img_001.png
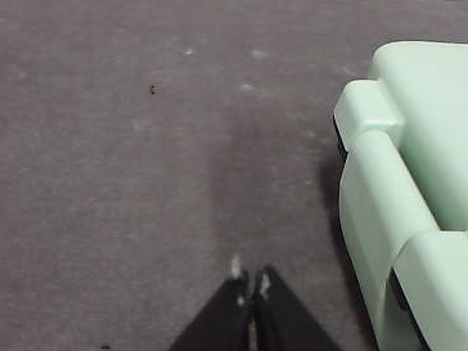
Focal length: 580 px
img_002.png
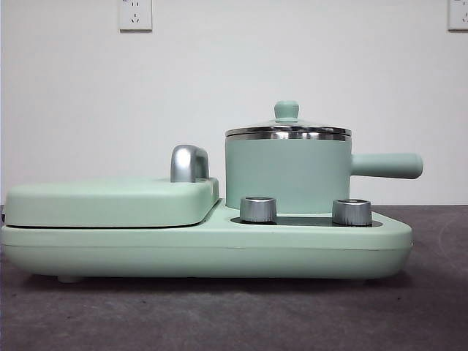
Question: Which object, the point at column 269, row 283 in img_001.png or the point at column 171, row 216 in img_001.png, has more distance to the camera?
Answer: point at column 171, row 216 in img_001.png

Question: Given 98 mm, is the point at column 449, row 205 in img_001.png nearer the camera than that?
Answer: No

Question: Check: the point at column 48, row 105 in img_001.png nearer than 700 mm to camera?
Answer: Yes

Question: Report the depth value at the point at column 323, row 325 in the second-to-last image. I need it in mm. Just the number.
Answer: 272

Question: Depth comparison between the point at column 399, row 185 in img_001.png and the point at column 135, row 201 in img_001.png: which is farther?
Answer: point at column 135, row 201 in img_001.png

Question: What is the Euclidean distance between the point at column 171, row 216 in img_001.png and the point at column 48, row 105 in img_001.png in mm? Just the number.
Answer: 153

